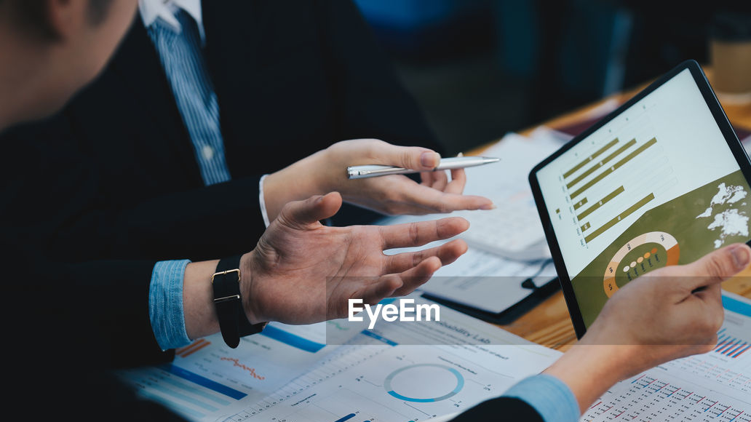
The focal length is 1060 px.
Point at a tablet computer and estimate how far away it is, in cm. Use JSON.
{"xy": [649, 191], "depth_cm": 81.1}
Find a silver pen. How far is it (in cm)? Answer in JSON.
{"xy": [408, 171], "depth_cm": 93.2}
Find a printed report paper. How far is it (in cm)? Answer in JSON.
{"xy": [741, 401], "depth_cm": 78.8}
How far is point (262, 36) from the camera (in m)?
1.150
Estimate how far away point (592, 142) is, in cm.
87.0
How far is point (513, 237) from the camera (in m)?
1.038
